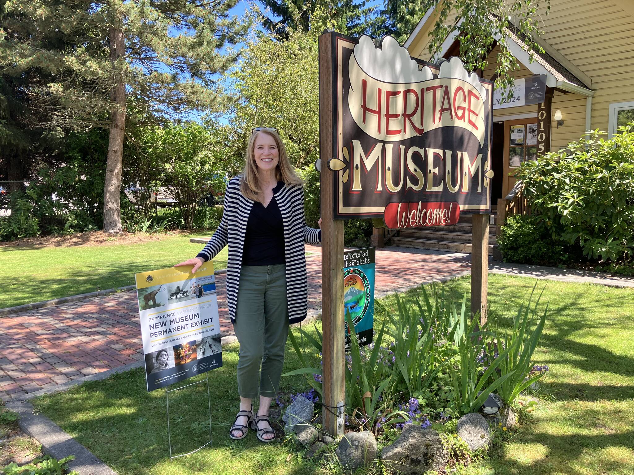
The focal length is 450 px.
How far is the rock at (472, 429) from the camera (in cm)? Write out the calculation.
Endpoints: (473, 412), (473, 451)
Physical size ≈ 23.0 cm
Apparent size = 451 - 412 = 39 px
Depth = focal length × physical size / apparent size = 450 × 23.0 / 39 = 265.4 cm
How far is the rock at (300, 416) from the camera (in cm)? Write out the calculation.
Endpoints: (298, 395), (297, 433)
Physical size ≈ 23.9 cm
Apparent size = √((298 - 297)² + (433 - 395)²) = 38 px
Depth = focal length × physical size / apparent size = 450 × 23.9 / 38 = 283.0 cm
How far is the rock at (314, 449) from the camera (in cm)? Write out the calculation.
Endpoints: (322, 441), (307, 457)
Physical size ≈ 12.3 cm
Apparent size = √((322 - 307)² + (457 - 441)²) = 22 px
Depth = focal length × physical size / apparent size = 450 × 12.3 / 22 = 251.6 cm
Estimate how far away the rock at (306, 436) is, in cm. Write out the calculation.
Endpoints: (298, 442), (316, 428)
Physical size ≈ 13.4 cm
Apparent size = √((316 - 298)² + (442 - 428)²) = 23 px
Depth = focal length × physical size / apparent size = 450 × 13.4 / 23 = 262.2 cm
